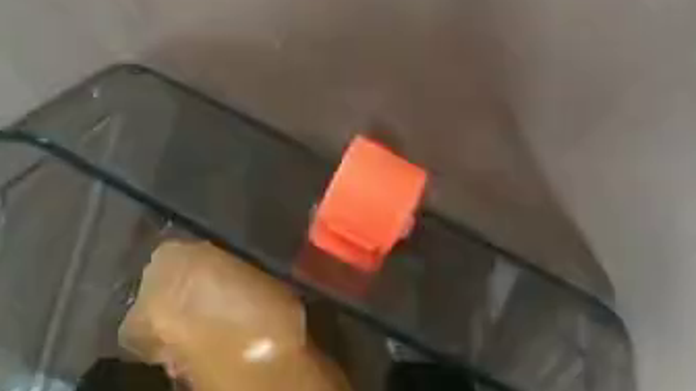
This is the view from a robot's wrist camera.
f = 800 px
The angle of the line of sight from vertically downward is 33°.
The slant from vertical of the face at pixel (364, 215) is 86°.
